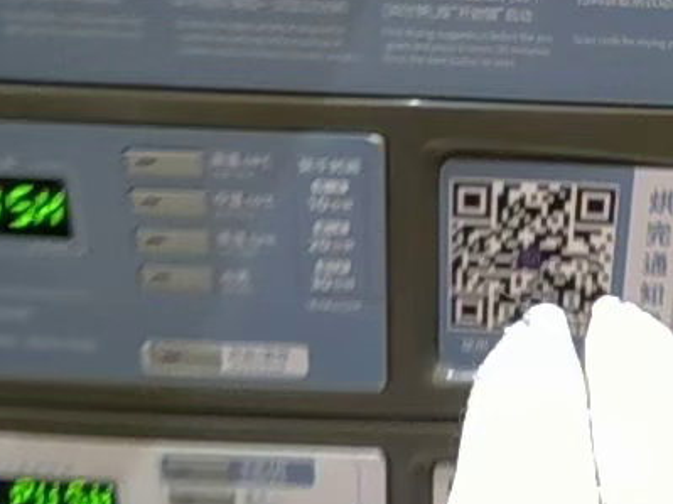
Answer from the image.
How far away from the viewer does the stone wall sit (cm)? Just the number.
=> stone wall not found
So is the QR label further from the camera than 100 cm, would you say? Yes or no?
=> no
